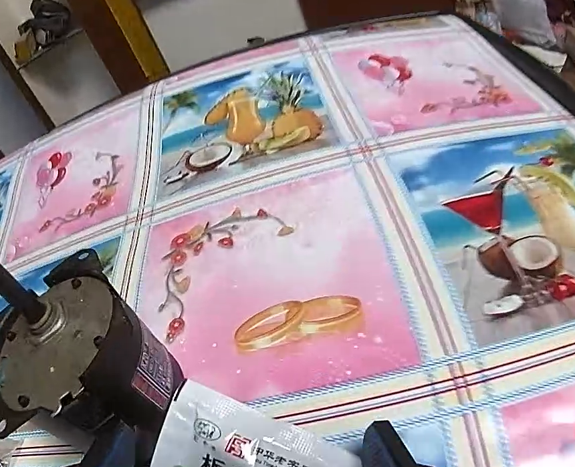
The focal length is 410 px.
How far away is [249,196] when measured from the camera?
0.233 meters

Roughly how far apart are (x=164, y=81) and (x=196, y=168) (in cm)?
14.5

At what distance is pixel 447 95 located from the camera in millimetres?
262

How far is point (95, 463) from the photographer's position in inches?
3.07

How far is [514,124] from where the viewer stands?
0.740 feet

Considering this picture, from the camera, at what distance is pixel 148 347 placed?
13.3cm

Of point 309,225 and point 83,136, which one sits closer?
point 309,225

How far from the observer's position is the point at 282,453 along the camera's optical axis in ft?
0.346

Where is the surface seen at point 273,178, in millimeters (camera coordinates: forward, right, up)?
(239, -8, 32)

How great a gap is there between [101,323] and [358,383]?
0.091 meters

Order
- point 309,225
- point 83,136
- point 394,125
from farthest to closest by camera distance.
1. point 83,136
2. point 394,125
3. point 309,225

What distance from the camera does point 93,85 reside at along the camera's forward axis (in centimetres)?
125.5

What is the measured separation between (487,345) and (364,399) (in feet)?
0.167

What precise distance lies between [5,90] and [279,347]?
159.8 centimetres

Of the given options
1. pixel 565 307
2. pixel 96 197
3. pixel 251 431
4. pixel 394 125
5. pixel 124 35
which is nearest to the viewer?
pixel 251 431

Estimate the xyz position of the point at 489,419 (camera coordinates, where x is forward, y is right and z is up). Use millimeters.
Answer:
(117, 70, -58)

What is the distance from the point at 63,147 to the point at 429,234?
1.042 ft

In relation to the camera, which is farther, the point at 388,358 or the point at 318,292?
the point at 318,292

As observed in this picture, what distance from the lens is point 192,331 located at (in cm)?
17.5

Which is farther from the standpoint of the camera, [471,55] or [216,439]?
[471,55]

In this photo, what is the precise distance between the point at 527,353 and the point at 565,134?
0.159 metres

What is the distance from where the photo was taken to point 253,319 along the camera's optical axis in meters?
0.172

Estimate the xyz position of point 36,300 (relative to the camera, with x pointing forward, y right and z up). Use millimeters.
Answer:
(121, -85, -20)
